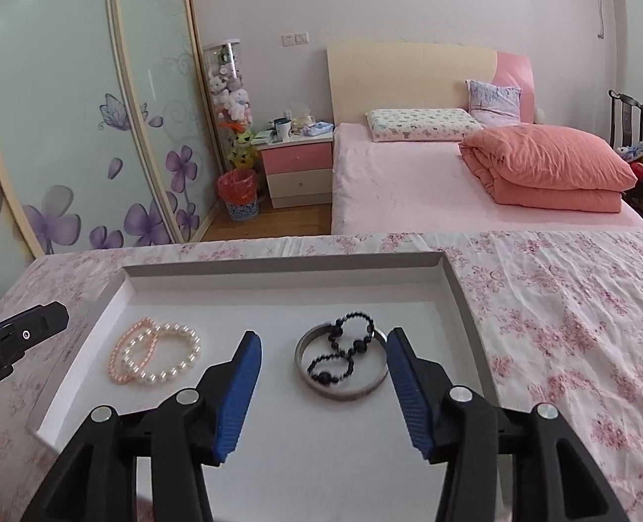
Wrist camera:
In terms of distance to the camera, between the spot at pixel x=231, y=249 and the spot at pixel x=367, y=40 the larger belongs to the spot at pixel x=367, y=40.
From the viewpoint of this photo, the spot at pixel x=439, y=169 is 1.213 metres away.
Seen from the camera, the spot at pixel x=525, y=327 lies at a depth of 0.205 metres.
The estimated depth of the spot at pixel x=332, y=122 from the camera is 1.955 metres.
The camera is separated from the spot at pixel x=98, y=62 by 0.841 metres.
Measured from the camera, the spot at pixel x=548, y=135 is 0.855 metres away.
